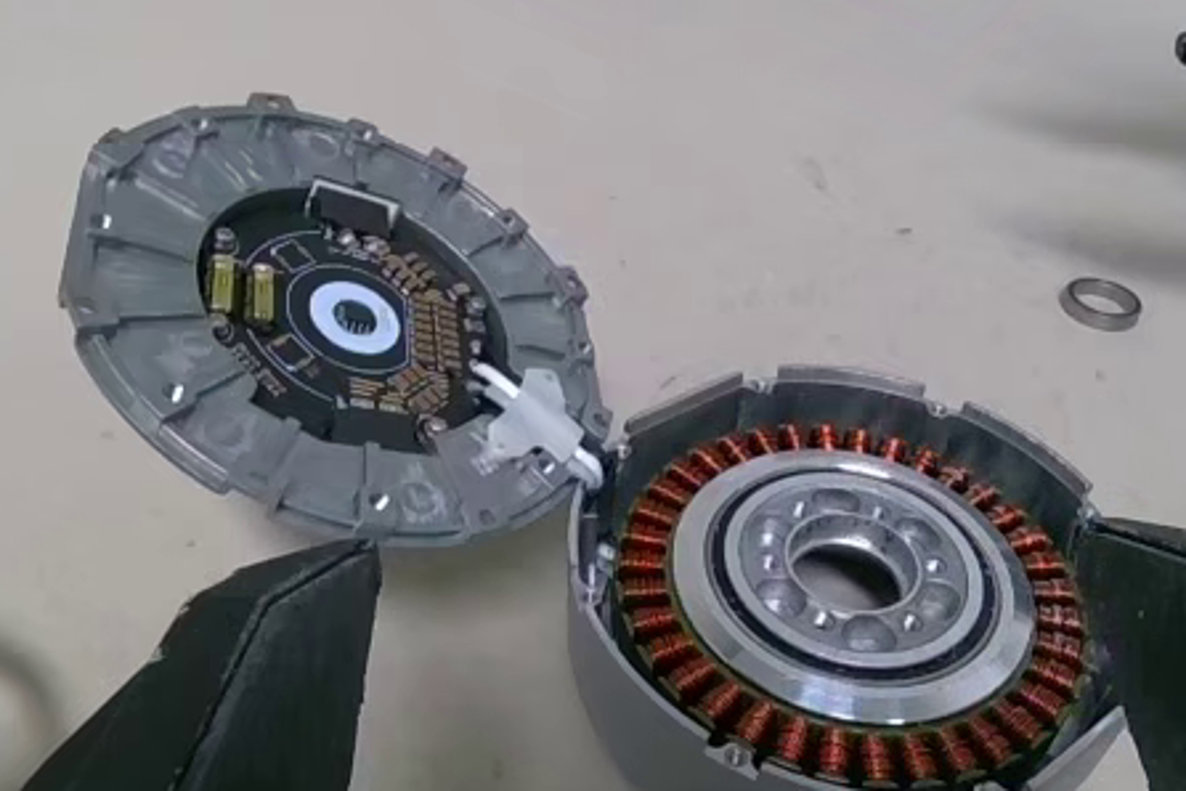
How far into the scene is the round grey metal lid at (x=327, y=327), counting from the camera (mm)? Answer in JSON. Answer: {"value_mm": 163}
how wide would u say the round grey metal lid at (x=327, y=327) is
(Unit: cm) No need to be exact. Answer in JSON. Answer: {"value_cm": 8}
